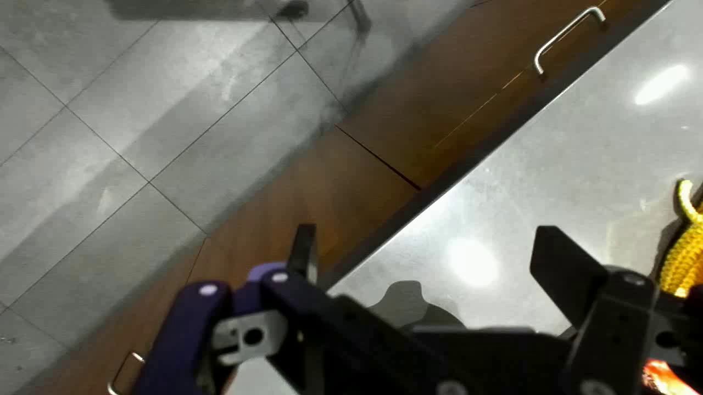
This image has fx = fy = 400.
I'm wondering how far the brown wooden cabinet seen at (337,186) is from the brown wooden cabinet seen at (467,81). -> About 12in apart.
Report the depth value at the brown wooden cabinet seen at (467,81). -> Approximately 28in.
